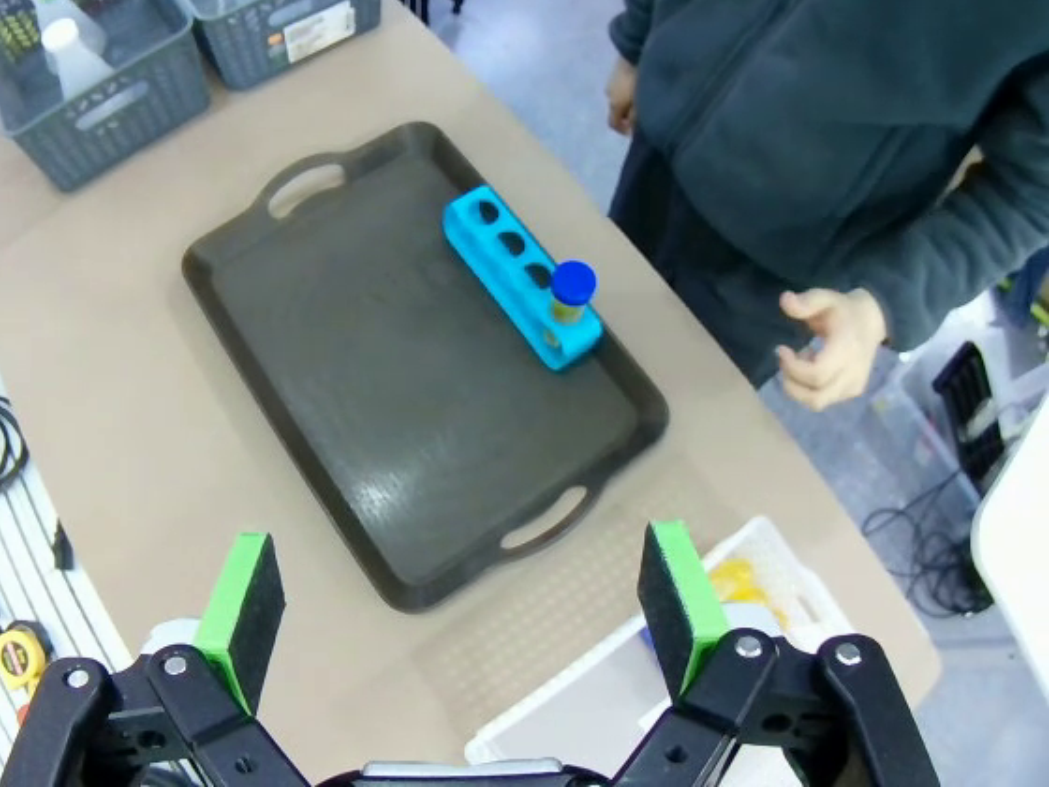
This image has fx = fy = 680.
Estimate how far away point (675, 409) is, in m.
0.587
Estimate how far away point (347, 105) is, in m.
0.698
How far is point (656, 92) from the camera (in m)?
0.615
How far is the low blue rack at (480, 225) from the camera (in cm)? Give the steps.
True size ≈ 17.4 cm
Edges: (458, 199), (583, 355)
Size in pixels = √((583 − 458)² + (355 − 199)²) = 200 px
Depth = focal length × true size / size in pixels = 680 × 17.4 / 200 = 59.2 cm
